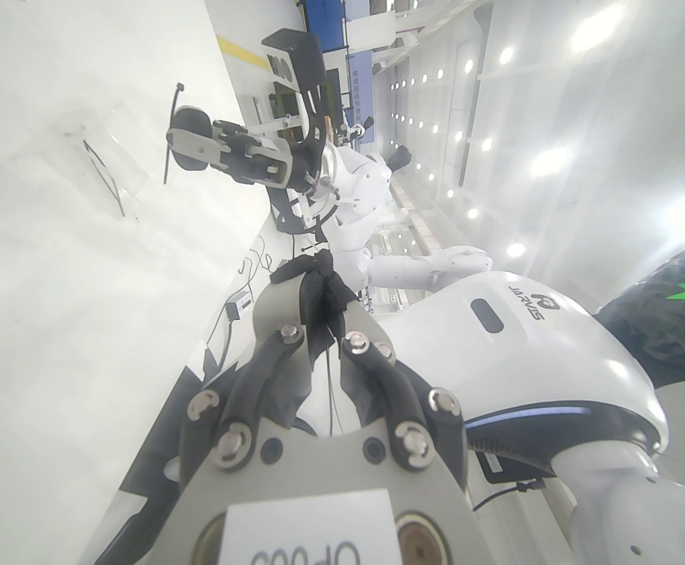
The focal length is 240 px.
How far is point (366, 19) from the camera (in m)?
4.88
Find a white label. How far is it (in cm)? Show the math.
Location: (348, 528)
Endpoints: (225, 527), (394, 527)
Size in pixels = 394 - 225 = 169 px
Physical size ≈ 3.3 cm
Distance from the camera = focal length · physical size / size in pixels = 240 · 3.3 / 169 = 4.7 cm
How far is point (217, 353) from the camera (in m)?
1.53
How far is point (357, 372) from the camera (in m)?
0.08
